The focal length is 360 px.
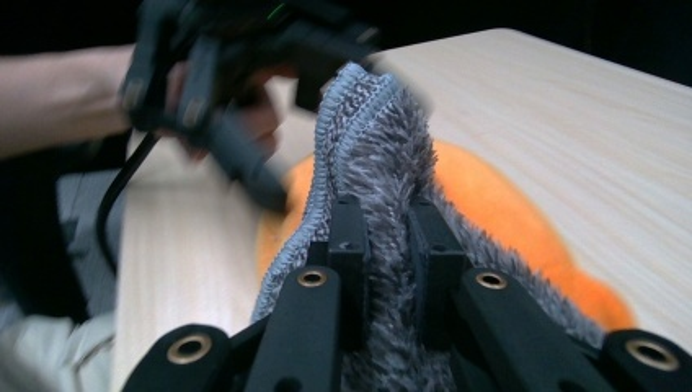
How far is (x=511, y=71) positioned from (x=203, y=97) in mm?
444

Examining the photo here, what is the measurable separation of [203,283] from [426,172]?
0.606 feet

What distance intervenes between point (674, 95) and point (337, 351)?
1.691 ft

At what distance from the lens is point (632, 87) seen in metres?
0.410

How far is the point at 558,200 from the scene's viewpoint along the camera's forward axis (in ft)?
0.892

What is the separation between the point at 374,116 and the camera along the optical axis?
0.310 ft

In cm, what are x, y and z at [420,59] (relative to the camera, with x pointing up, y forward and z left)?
(19.9, 51.3, -11.0)

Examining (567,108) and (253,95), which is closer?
(253,95)

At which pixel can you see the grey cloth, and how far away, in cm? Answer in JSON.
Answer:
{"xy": [376, 154], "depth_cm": 9.4}

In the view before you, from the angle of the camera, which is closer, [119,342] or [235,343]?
[235,343]

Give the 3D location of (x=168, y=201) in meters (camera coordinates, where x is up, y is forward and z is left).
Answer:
(-0.004, 0.297, 0.148)

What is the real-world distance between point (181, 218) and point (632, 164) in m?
0.379

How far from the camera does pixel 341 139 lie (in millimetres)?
96

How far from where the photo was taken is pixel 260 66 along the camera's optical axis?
189 mm

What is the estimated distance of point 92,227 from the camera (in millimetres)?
1268

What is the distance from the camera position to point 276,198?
0.392ft

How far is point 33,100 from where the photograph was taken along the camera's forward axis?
0.268m

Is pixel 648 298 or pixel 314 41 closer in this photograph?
pixel 314 41
